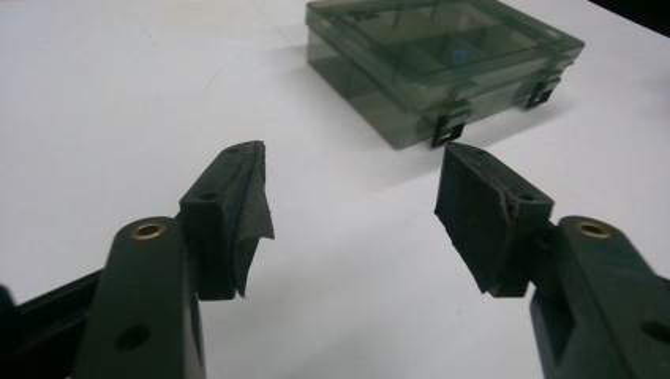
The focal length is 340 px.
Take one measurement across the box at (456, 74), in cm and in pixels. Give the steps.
Physical size ~ 20.0 cm
Endpoints: (319, 74), (561, 74)
Size in the image = 561 - 319 = 242 px
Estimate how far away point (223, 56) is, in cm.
28.6
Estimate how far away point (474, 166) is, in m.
0.095
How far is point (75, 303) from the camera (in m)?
0.066
